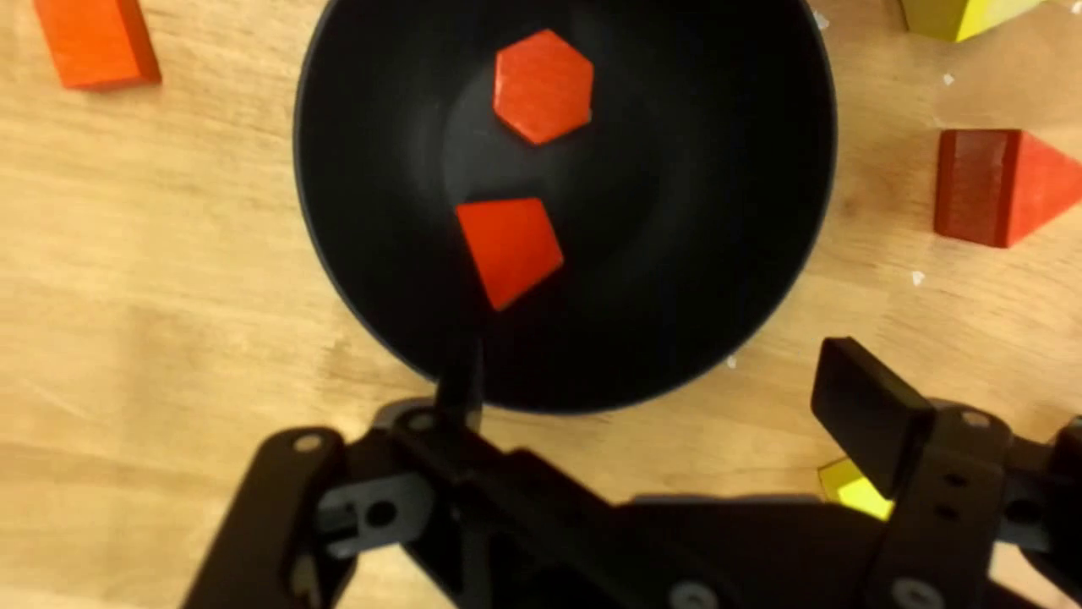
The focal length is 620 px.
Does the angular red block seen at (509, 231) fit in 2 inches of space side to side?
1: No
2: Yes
2
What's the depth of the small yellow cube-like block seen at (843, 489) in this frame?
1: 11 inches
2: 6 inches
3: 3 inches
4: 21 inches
1
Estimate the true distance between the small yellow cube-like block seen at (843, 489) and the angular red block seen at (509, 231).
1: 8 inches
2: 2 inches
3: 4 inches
1
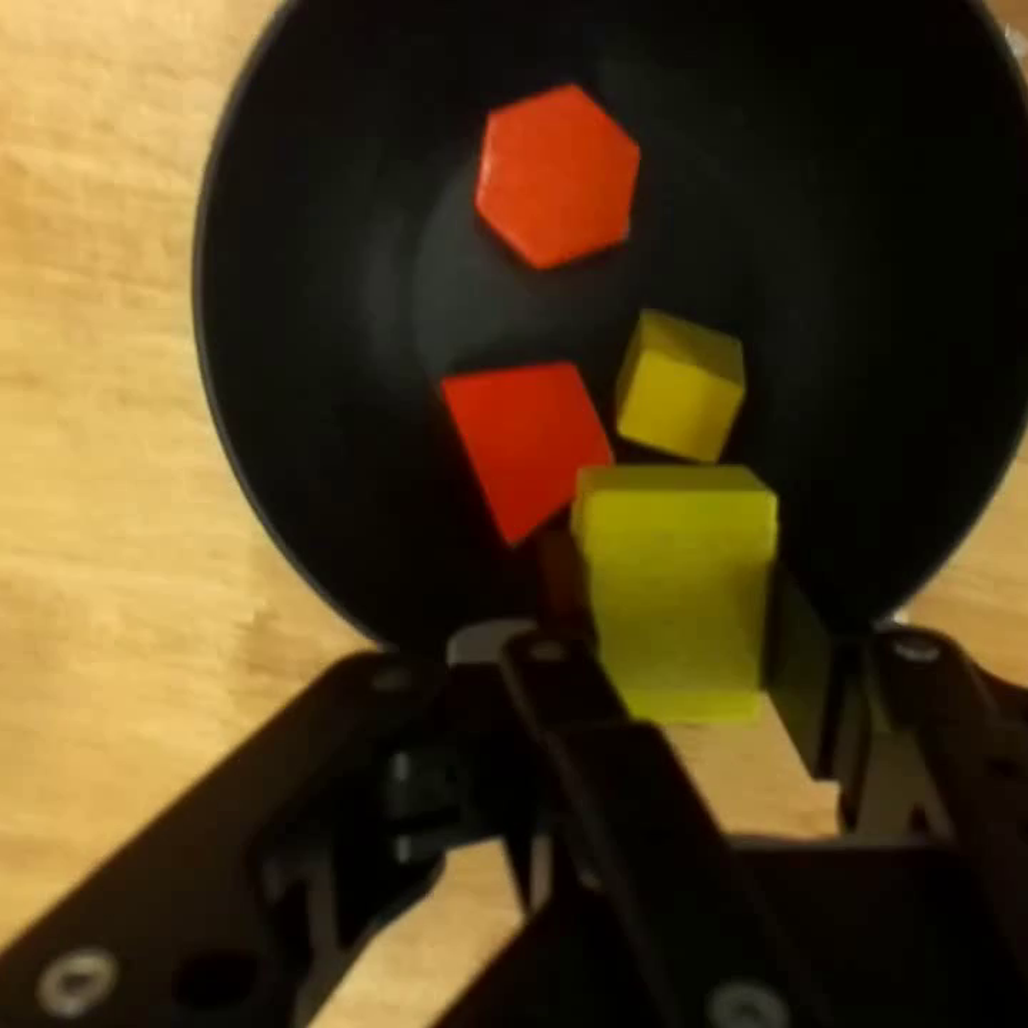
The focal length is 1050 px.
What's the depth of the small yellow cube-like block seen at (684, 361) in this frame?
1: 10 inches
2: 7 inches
1
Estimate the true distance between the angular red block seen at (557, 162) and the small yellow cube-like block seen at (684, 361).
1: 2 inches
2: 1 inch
1
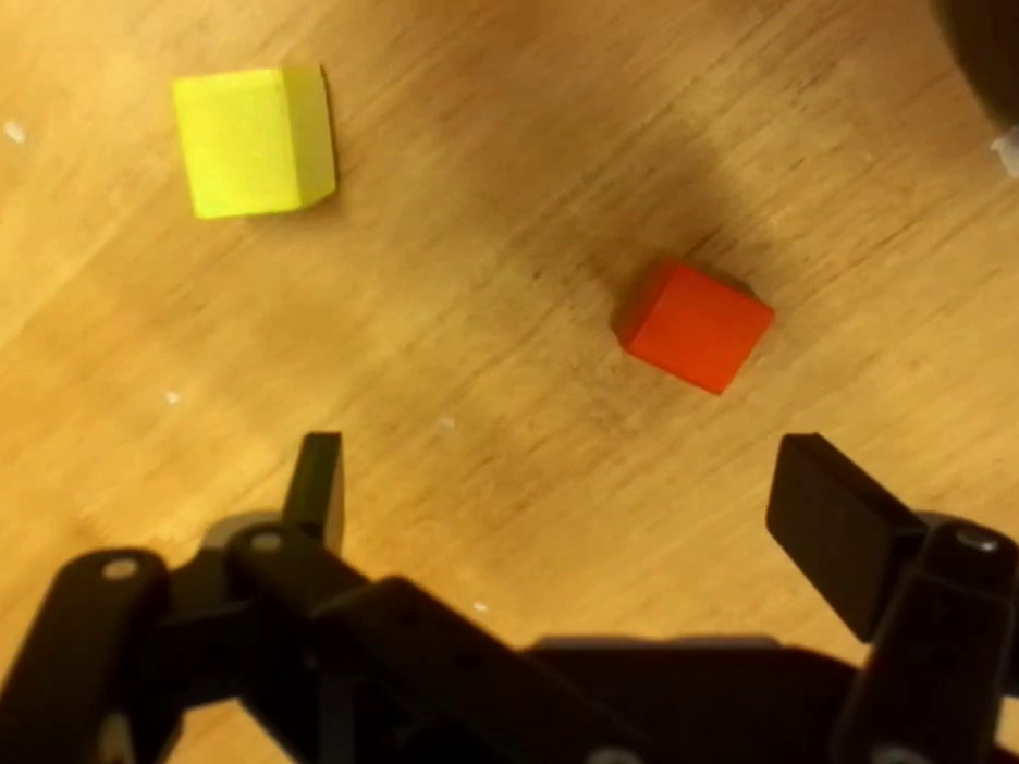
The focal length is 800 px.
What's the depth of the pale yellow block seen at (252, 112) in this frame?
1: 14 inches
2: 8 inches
2
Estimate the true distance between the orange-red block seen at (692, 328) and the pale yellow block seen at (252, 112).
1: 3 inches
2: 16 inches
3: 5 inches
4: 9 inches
3
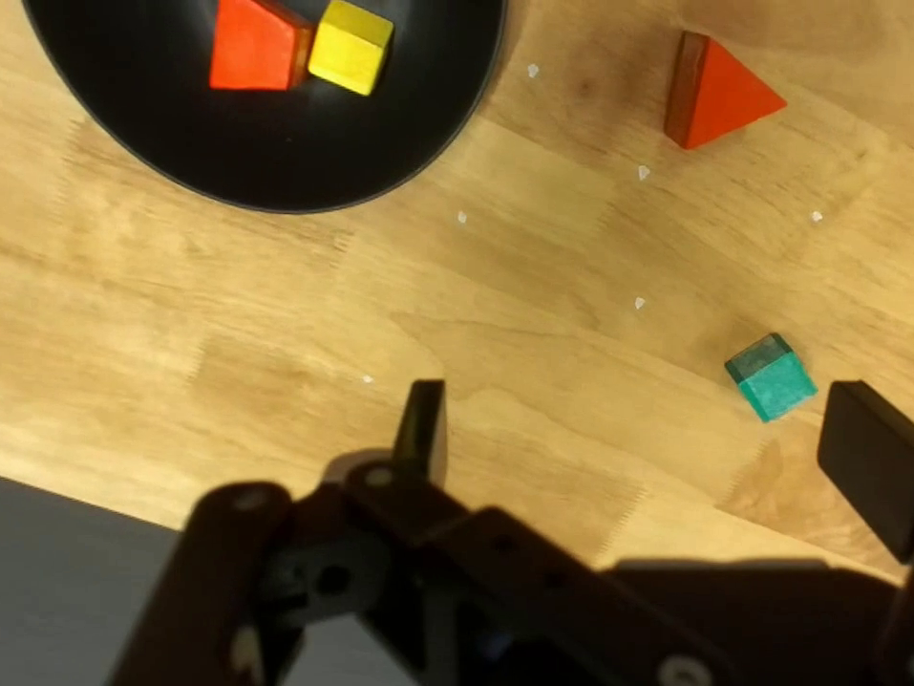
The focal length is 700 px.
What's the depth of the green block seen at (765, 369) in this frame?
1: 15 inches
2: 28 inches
1
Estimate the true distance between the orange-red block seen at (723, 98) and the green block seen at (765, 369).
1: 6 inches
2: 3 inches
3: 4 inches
1
